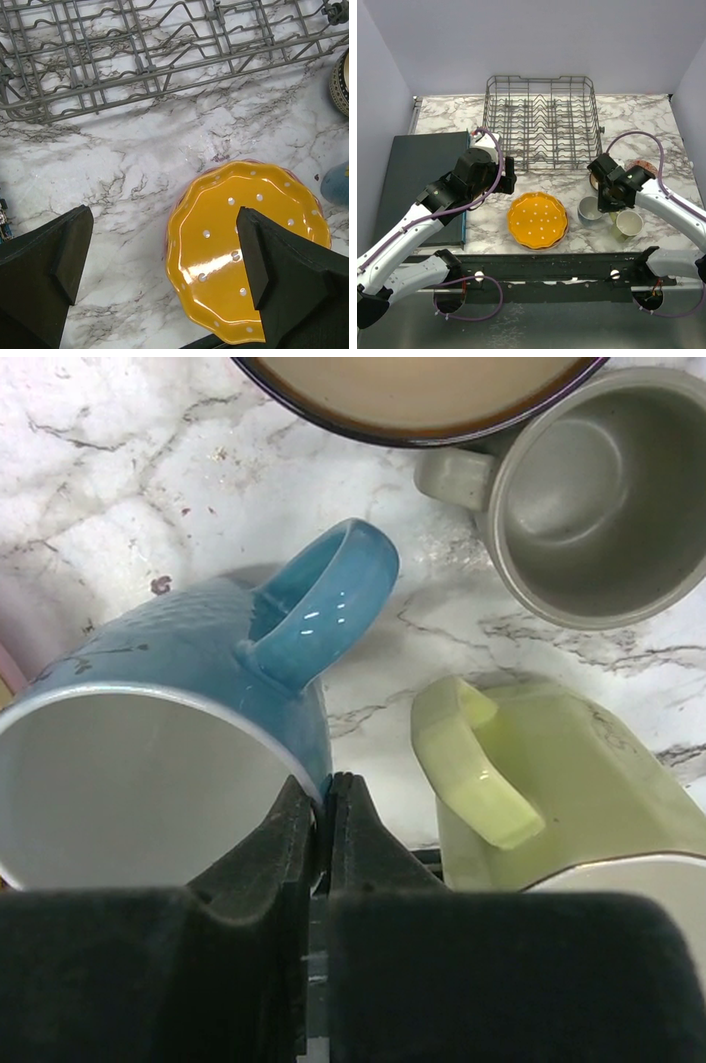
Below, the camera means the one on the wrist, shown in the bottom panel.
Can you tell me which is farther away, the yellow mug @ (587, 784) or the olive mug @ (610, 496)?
The olive mug
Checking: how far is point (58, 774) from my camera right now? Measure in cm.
14.7 cm
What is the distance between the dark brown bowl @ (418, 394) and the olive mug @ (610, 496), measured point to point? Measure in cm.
8.8 cm
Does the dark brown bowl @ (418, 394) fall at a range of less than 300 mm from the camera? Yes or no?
Yes
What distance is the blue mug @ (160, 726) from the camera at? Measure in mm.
176 mm
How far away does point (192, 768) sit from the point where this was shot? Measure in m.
0.179 m
